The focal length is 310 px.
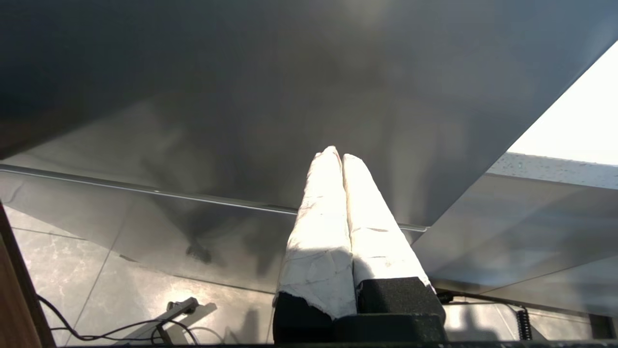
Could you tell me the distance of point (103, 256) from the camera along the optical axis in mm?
1143

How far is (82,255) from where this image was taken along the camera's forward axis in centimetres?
113.7

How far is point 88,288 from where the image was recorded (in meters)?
1.090

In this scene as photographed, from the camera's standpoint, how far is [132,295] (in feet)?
3.608

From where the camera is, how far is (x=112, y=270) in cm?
112.9

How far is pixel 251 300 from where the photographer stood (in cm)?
111.8

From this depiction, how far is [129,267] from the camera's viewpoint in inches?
45.07
